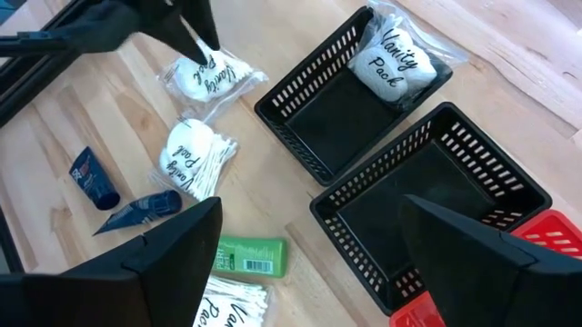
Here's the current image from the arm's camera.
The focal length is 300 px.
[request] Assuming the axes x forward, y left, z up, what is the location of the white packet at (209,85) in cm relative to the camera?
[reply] (36.1, 9.8, 9.3)
